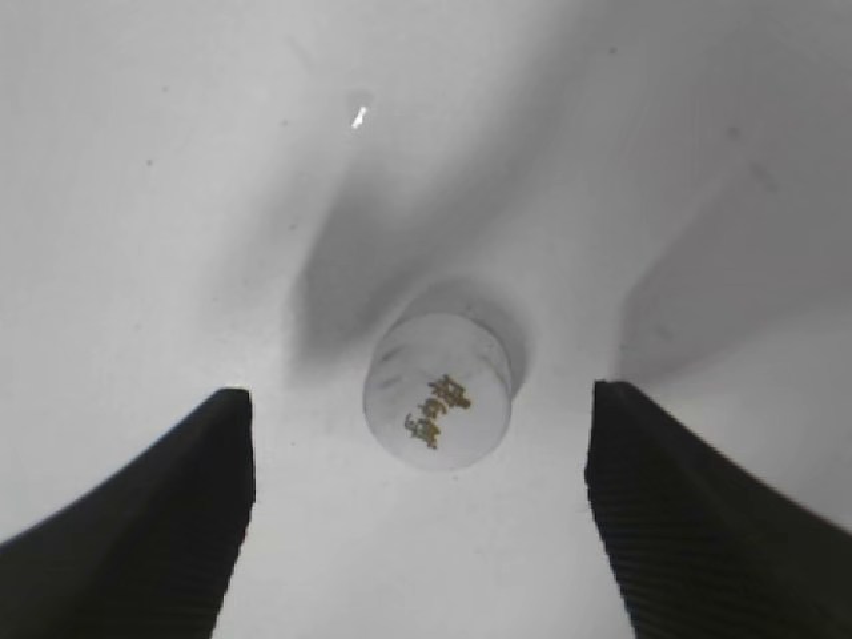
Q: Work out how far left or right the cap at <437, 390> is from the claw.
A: 0.3 centimeters to the right
